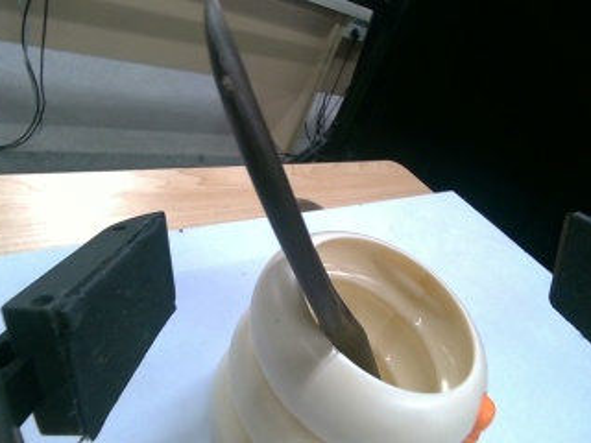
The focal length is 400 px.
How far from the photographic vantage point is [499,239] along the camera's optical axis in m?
0.48

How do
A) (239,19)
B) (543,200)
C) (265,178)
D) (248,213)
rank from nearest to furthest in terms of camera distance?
(265,178) < (248,213) < (543,200) < (239,19)

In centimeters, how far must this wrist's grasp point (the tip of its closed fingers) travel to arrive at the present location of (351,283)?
8.5

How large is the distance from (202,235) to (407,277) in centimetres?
16.6

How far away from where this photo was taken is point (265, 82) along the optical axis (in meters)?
1.66

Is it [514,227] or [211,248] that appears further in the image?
[514,227]

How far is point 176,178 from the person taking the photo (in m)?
0.38

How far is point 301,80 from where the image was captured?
1747 mm

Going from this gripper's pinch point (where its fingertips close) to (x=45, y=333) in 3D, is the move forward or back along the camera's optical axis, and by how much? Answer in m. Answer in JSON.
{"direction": "back", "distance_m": 0.053}

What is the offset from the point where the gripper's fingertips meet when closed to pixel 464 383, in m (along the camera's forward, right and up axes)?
(0.029, 0.045, -0.052)

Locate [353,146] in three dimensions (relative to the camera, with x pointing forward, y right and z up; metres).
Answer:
(1.523, 0.225, 0.286)

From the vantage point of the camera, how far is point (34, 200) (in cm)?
29.6

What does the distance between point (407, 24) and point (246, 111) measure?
140.0 cm

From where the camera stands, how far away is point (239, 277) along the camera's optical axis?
28.3 centimetres

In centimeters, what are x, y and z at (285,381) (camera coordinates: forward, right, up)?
(13.8, -0.3, -5.5)

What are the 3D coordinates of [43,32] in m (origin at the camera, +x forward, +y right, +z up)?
(1.165, -0.708, 0.534)

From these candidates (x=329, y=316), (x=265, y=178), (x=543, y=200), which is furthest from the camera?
(x=543, y=200)

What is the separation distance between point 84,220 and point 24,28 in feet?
3.80

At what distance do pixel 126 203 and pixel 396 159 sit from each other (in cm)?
123.7

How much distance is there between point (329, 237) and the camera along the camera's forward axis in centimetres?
18.1

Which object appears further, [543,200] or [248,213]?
[543,200]

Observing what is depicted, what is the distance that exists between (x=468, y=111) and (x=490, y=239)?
2.852ft

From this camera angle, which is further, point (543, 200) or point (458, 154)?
point (458, 154)

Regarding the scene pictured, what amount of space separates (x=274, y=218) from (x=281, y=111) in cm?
179.3

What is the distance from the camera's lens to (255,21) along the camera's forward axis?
4.774ft

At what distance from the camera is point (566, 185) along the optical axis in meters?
1.03

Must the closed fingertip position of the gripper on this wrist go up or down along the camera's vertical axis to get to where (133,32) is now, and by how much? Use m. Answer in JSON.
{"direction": "up", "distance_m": 0.603}
